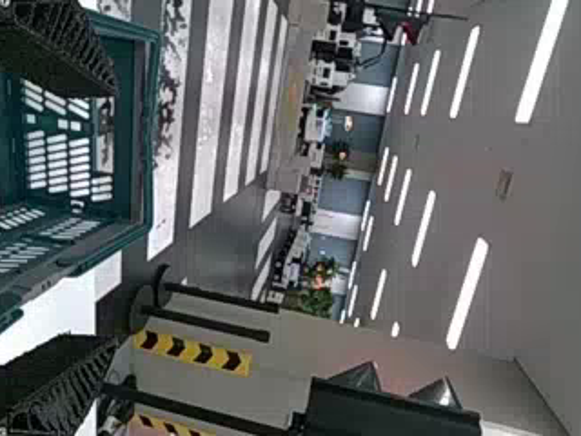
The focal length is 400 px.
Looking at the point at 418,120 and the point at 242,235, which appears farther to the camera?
the point at 418,120

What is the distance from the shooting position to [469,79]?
221.10 inches

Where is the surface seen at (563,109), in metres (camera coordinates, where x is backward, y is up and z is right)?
(-3.101, 0.826, 2.078)

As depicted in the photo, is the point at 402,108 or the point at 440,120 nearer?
the point at 440,120

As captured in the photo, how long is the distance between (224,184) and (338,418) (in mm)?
2828

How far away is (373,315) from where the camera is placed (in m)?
9.071

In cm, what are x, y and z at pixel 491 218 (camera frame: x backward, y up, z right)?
(-403.6, -0.9, 199.5)

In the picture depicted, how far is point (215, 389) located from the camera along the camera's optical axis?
2561mm

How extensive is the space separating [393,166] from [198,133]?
8.387m

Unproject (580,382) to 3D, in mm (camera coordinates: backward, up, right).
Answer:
(-2373, -955, 1675)

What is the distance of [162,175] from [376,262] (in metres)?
8.101

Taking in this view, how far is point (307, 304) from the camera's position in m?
10.443

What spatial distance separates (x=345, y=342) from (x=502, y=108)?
3068 millimetres

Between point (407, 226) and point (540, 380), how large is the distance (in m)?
5.020

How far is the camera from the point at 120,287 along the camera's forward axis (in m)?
2.258

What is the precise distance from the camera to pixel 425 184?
703.0 cm

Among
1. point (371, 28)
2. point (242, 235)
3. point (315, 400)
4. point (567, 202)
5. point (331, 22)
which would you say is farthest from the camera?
point (371, 28)

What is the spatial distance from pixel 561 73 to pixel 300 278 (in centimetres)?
885.1

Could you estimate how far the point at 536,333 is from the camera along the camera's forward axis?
2.890 meters

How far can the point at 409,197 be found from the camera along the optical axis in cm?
799.7

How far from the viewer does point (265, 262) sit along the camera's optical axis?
8542 mm

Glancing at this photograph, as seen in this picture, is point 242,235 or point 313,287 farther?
point 313,287

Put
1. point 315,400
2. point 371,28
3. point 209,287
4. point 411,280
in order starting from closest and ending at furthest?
point 315,400 < point 209,287 < point 411,280 < point 371,28
